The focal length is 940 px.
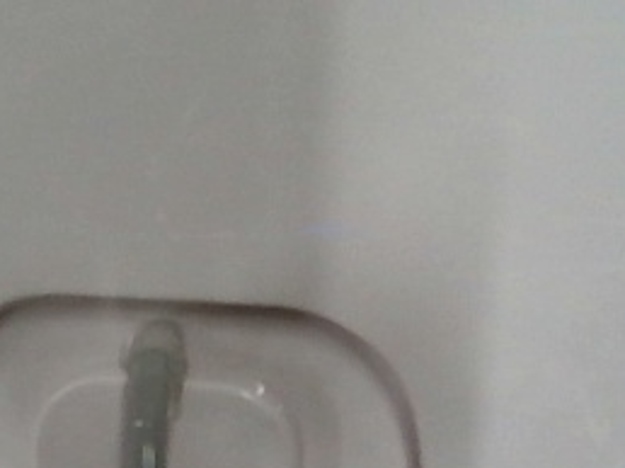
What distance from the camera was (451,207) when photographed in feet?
0.540

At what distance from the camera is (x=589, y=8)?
162 mm

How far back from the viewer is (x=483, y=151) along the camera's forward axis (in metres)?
0.164

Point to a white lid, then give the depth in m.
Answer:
[570, 204], 0.164 m

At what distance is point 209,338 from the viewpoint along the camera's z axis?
168 millimetres

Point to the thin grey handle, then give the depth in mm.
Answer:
(151, 459), 159 mm

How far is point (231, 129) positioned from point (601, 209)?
0.064 metres

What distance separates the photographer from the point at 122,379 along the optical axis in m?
0.168

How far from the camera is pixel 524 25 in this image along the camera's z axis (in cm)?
16.2

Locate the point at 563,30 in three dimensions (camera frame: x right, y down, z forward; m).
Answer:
(0.040, -0.032, 0.163)

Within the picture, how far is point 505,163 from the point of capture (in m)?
0.164

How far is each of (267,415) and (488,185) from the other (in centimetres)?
5.5

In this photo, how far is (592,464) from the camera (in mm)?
167

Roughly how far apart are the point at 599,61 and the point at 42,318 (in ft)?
0.346

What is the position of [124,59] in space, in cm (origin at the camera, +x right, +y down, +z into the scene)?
(-3.3, -3.0, 16.4)
